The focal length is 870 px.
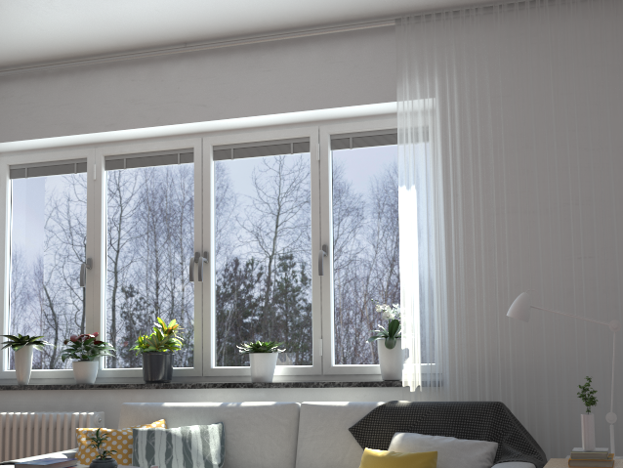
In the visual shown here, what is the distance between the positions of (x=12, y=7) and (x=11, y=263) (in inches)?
72.0

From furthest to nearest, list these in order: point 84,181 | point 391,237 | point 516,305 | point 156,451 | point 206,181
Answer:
point 84,181 > point 206,181 > point 391,237 > point 156,451 > point 516,305

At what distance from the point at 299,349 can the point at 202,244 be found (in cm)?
88

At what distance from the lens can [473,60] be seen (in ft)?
14.8

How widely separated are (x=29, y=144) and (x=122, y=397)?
1756 millimetres

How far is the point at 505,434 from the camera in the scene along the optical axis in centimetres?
395

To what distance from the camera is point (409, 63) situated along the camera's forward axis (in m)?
4.65

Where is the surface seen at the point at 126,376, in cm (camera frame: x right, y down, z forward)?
(-113, 87, 538)

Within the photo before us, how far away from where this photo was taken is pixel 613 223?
4.16m

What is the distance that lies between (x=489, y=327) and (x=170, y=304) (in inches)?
80.6

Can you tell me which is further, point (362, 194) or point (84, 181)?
point (84, 181)

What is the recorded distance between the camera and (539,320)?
422 cm

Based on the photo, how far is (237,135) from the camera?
530 cm

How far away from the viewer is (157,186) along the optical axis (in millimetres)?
5509

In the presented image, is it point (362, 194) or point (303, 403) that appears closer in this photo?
point (303, 403)

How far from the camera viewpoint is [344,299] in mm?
4970

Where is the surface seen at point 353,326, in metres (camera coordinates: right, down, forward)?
(0.24, 0.53, 4.93)

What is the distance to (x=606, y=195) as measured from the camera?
13.7 feet

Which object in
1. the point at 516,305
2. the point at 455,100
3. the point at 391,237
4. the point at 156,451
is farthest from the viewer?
the point at 391,237

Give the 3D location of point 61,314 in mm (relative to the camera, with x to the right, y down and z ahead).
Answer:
(-1588, 514, 5654)

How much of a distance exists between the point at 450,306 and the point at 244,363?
139cm

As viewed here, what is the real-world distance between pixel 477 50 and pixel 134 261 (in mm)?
2477

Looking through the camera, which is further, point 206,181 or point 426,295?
point 206,181
